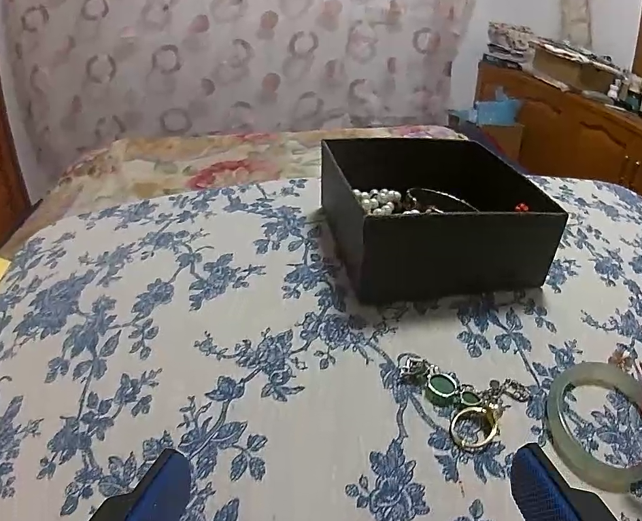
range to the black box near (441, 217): 8.1 in.
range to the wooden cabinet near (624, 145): 48.2 in.
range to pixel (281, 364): 7.8 in.
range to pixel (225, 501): 5.4 in.
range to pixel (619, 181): 50.1 in.
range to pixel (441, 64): 78.7 in.
